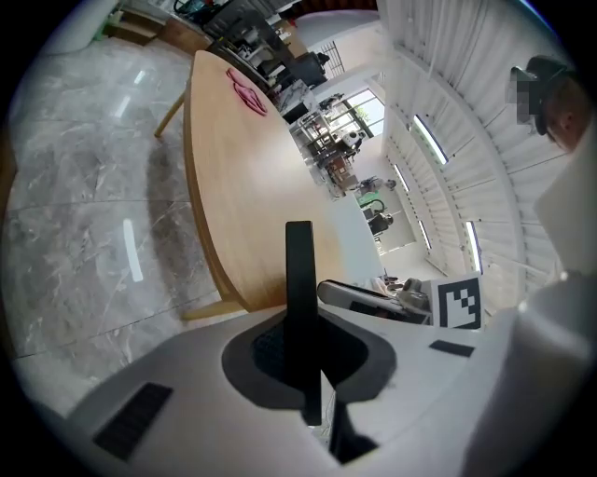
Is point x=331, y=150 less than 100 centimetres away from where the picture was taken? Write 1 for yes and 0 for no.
0
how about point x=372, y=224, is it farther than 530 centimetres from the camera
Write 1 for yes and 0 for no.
0
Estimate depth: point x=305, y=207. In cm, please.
38.2 centimetres
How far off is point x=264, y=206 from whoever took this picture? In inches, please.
8.7 inches
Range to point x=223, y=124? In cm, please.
19.6 centimetres
